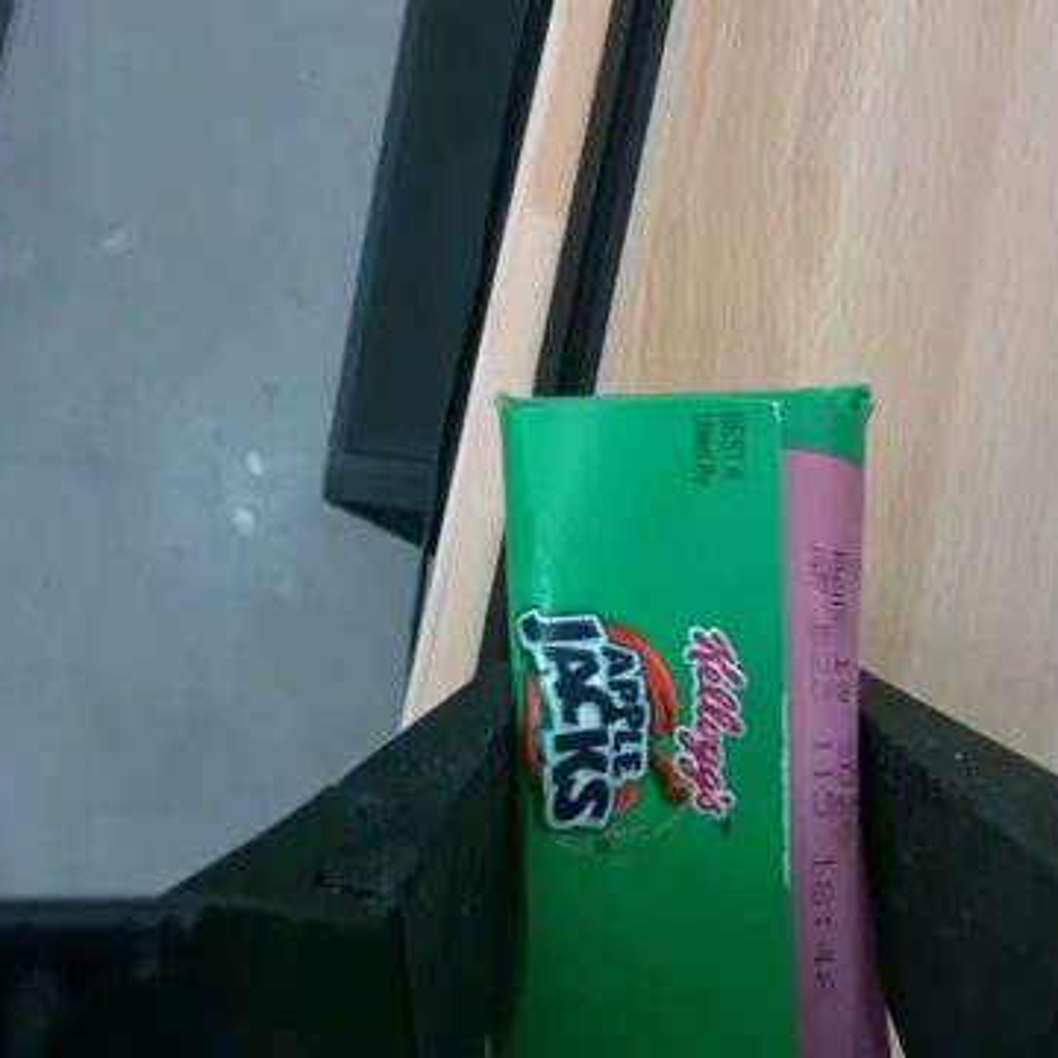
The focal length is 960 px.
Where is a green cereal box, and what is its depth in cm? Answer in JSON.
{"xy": [686, 498], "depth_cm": 8.5}
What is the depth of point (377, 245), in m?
0.650
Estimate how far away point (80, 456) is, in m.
1.194
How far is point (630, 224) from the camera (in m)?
0.223
